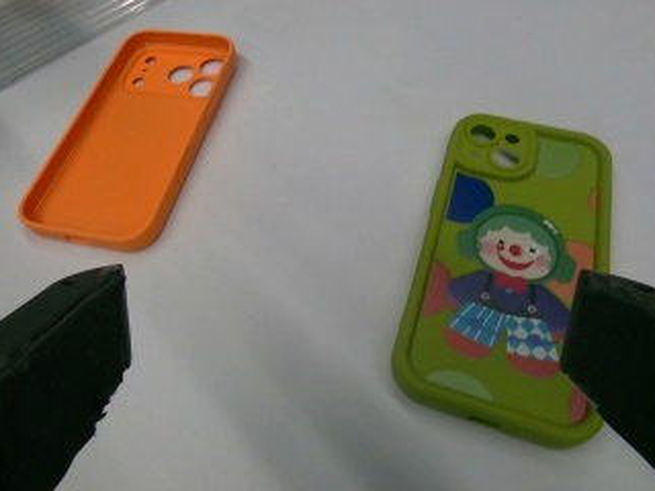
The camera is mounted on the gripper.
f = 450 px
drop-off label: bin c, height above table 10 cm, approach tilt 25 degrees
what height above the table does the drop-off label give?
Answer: the label gives a height of 10 cm above the table.
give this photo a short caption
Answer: two phone cases on a white surface
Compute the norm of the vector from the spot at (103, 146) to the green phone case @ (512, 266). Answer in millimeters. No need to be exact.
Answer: ~221 mm
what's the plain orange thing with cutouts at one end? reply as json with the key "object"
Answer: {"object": "phone case"}
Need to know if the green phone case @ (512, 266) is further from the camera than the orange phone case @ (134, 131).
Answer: no
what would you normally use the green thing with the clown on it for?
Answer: it's used to protect and decorate a phone.
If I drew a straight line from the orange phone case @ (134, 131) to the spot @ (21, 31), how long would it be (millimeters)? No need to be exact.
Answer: ~158 mm
